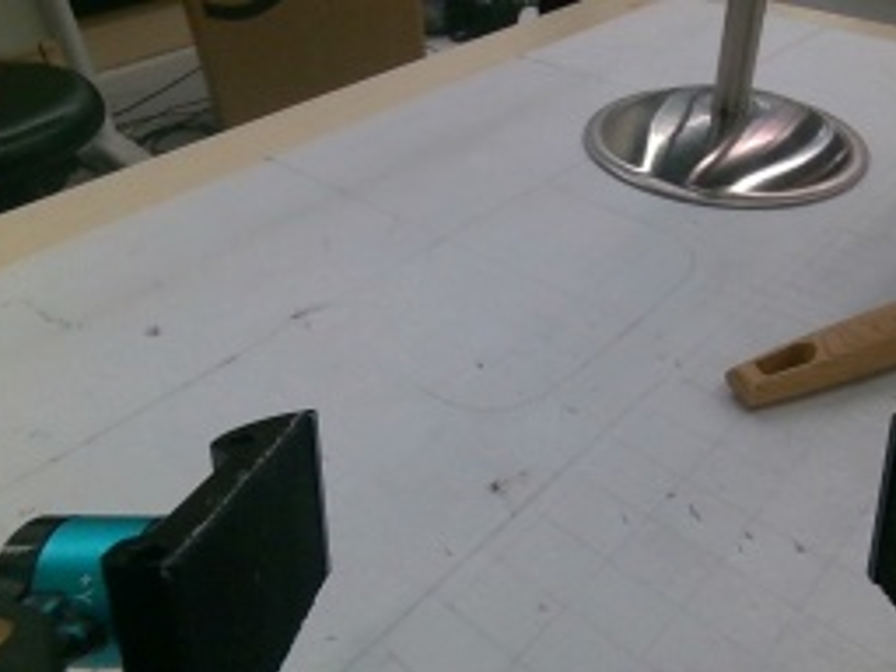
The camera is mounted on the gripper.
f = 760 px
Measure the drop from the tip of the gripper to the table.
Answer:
The tips are 90 millimetres up.
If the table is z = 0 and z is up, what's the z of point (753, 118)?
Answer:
It's 18 millimetres up.
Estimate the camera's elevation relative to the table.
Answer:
The camera is at 170 millimetres.
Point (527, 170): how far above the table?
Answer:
It's 0 millimetres up.
